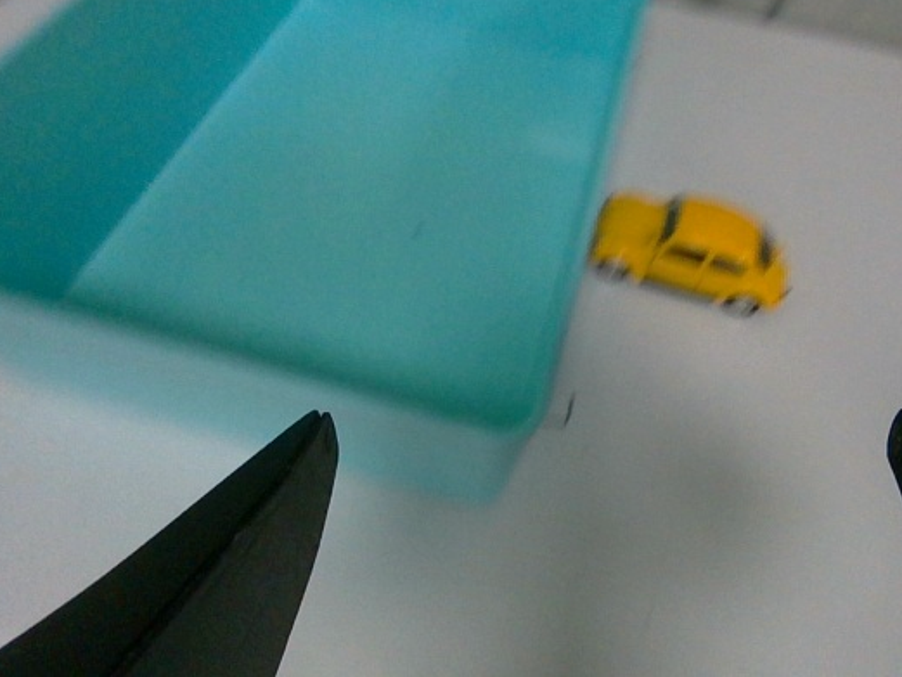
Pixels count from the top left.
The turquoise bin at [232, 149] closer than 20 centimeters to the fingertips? no
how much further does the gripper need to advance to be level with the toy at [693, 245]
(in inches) 8.8 inches
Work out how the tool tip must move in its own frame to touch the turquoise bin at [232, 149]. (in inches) 7.4 inches to the left, then 2.7 inches down, then 12.0 inches forward
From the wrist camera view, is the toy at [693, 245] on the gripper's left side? no
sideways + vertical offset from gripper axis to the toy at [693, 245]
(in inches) 2.6 inches to the right, then 3.5 inches down
